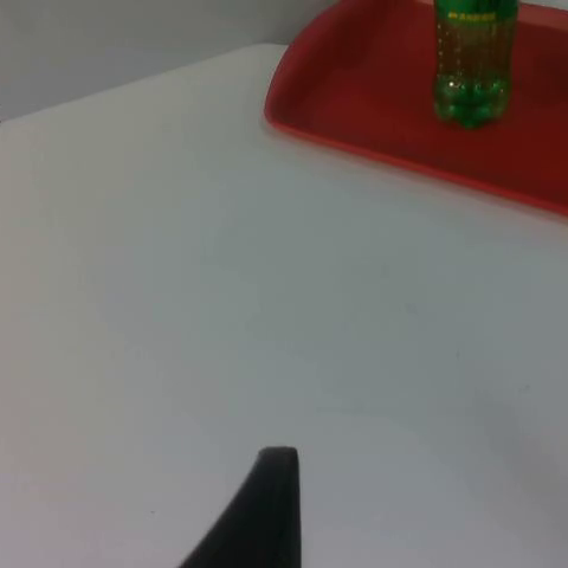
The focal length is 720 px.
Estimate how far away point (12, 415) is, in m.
0.483
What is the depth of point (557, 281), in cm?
50.5
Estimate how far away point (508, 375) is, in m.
0.461
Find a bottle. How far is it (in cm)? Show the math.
Pixel: (475, 28)
Edge pixels: (437, 63), (510, 63)
Span in the image = 510 - 437 = 73 px
Physical span ≈ 5.8 cm
Depth = focal length · physical span / span in the image = 720 · 5.8 / 73 = 57.2 cm
